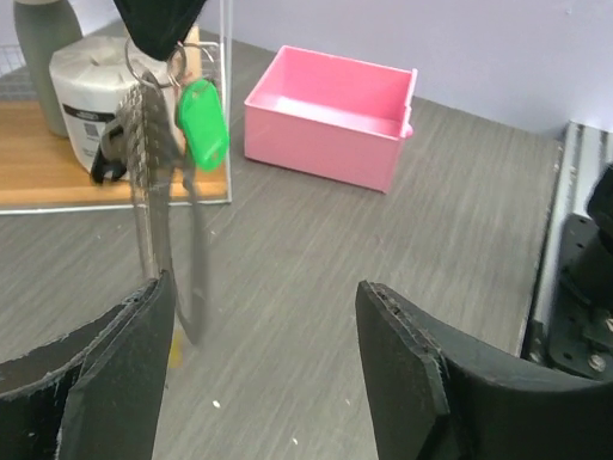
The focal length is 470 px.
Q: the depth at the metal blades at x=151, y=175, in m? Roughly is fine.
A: Approx. 0.21 m
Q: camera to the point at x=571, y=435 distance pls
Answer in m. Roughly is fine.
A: Approx. 0.05 m
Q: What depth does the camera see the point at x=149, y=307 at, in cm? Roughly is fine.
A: Approx. 12 cm
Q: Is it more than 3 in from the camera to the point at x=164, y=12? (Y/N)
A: Y
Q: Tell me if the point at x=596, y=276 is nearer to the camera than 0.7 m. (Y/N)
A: Y
